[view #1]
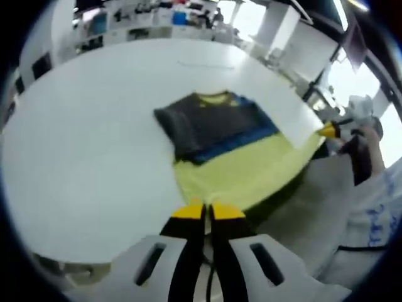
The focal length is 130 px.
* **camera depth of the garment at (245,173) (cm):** 27.2
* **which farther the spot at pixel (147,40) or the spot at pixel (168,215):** spot at pixel (147,40)
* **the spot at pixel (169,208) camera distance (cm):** 20.0
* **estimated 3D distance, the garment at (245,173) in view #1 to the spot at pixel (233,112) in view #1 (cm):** 18.8
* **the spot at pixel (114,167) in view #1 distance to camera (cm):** 20.9
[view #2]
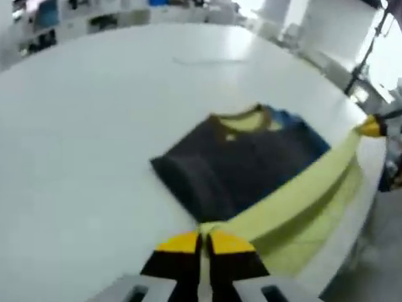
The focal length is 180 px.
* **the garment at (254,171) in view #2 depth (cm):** 25.5
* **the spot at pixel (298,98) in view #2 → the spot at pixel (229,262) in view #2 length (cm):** 51.5
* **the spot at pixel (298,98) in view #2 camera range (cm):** 45.6
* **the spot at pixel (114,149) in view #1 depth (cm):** 22.6
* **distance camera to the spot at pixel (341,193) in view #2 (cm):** 24.3
